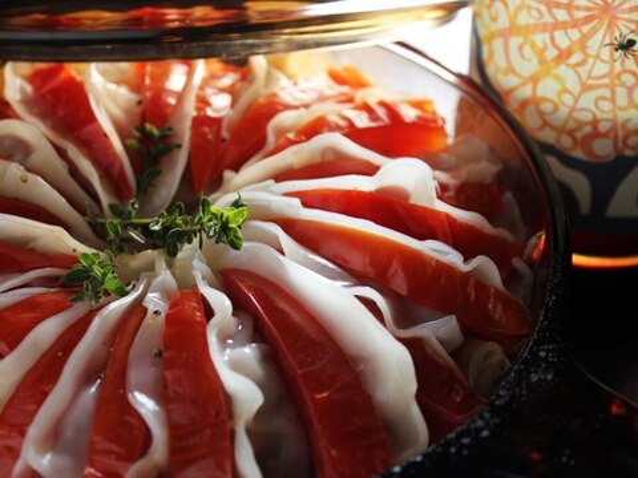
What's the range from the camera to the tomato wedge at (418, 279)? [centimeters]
35.9
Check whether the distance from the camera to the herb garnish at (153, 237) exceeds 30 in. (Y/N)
N
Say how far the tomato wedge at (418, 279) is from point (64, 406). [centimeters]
9.3
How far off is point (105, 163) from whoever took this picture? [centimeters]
40.9
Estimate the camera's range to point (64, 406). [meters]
0.336
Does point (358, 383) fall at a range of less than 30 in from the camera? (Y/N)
Y
